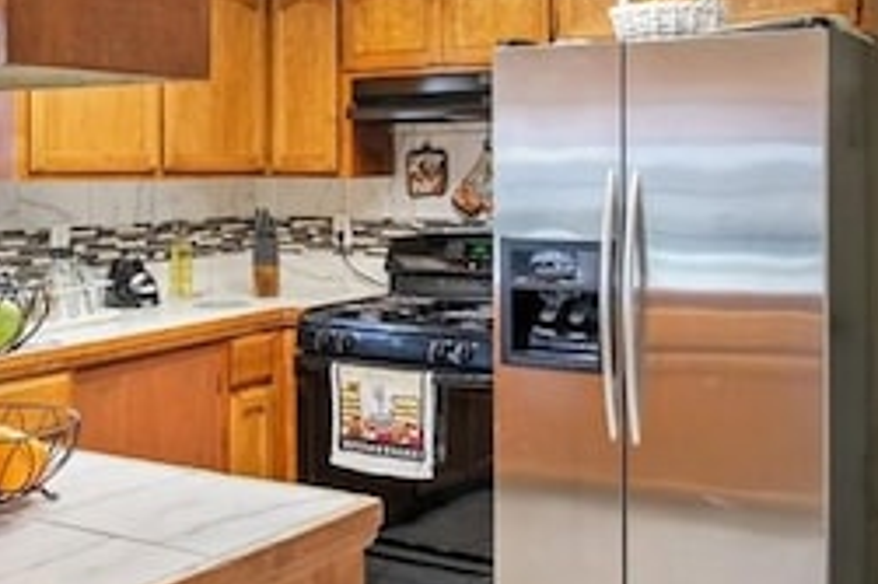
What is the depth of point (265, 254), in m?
4.852
